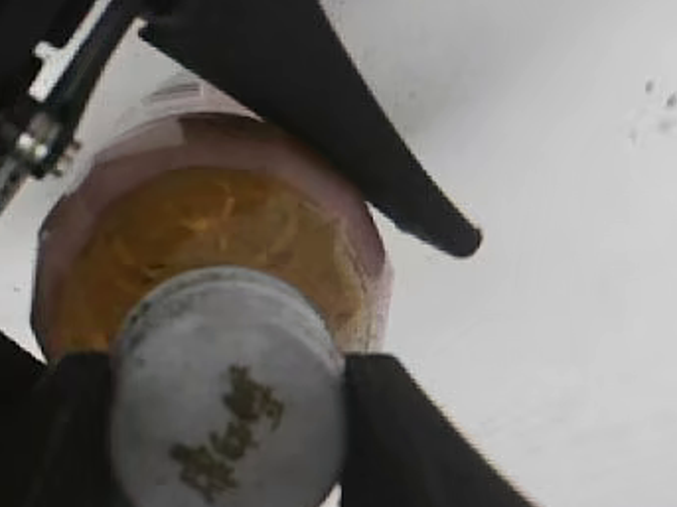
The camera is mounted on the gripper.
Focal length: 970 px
Compute the depth of the white-grey cap in camera coordinates. Answer in a sentence.
Relative to the camera, the white-grey cap sits at a depth of 10.7 cm.
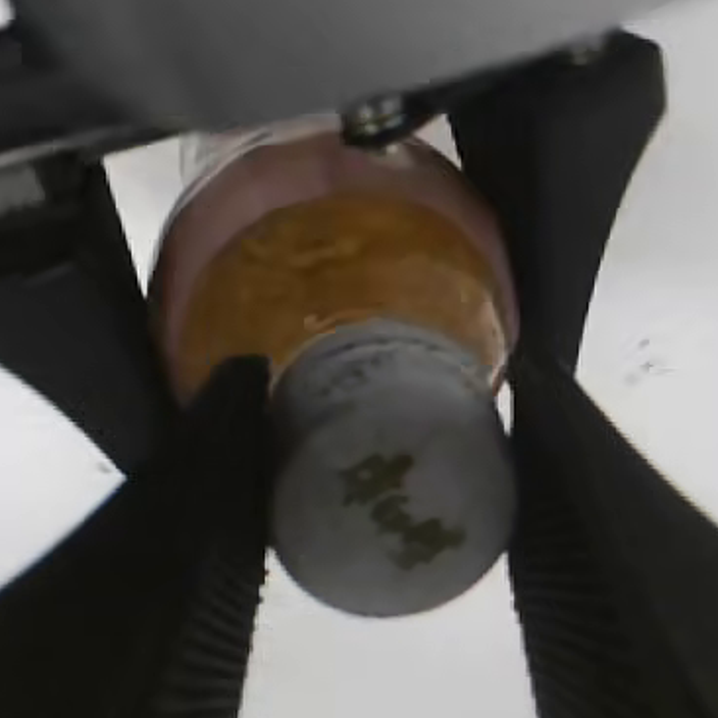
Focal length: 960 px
Compute the depth of the white-grey cap in camera coordinates. Answer in a sentence.
Relative to the camera, the white-grey cap sits at a depth of 10.2 cm.
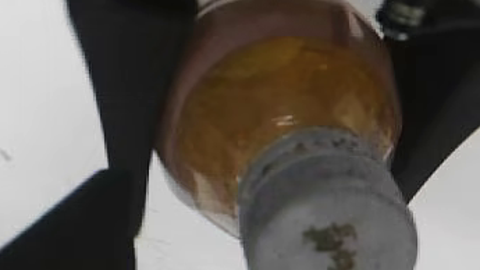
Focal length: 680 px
Compute the depth of the grey cap in camera coordinates. Answer in a sentence.
Relative to the camera, the grey cap sits at a depth of 11.2 cm.
